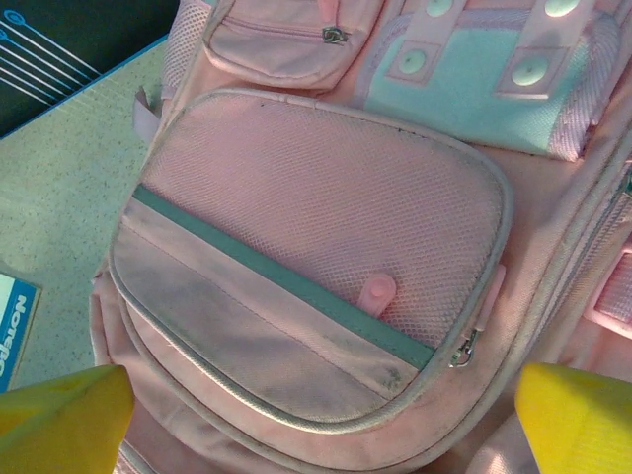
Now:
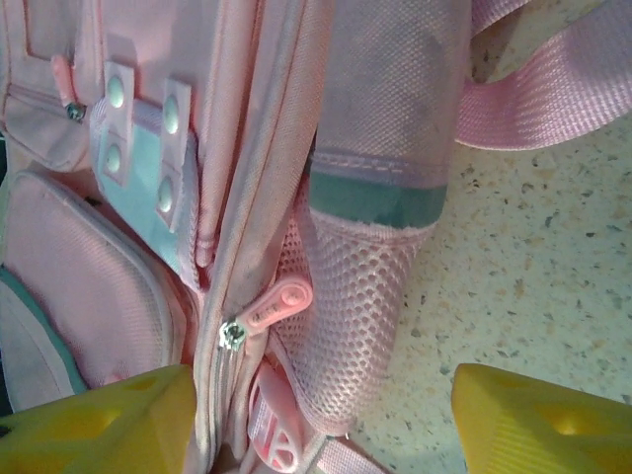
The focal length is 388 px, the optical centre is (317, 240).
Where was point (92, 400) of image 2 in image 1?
on the gripper
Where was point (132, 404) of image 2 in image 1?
on the gripper
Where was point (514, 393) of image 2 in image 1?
on the gripper
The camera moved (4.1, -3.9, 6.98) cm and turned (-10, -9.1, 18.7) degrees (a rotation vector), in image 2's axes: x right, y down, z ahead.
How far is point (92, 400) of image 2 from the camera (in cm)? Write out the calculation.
Same point in image 1: it moves with the camera, so can't triangulate
Estimated depth ~ 7.3 cm
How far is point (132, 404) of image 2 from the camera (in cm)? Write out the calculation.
Same point in image 1: it moves with the camera, so can't triangulate
Estimated depth ~ 7.1 cm
